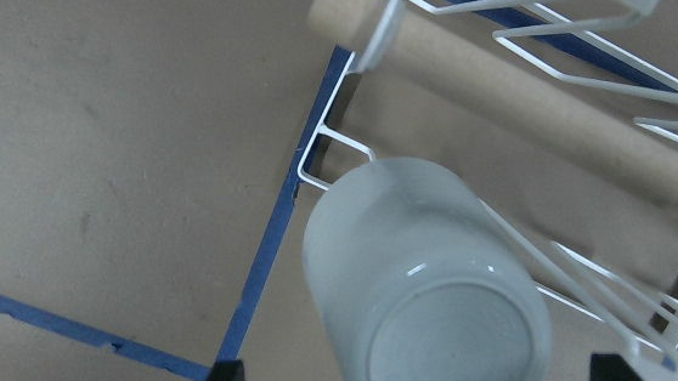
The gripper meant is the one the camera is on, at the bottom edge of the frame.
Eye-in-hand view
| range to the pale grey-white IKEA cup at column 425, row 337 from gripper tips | 2.4cm |
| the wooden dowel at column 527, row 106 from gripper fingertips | 8.5cm |
